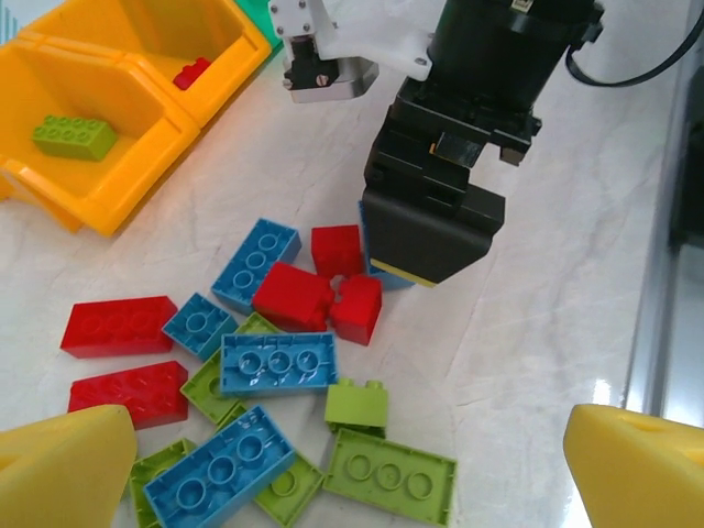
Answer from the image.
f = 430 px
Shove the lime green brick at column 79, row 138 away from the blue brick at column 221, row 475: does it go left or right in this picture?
left
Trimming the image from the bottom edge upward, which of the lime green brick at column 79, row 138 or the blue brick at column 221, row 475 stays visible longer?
the lime green brick
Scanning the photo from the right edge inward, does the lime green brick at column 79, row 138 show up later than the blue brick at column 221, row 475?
yes
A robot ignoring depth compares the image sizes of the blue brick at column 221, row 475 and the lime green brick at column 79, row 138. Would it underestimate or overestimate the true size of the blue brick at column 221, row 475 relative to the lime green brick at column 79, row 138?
overestimate
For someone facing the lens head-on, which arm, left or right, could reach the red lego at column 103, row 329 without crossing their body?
right
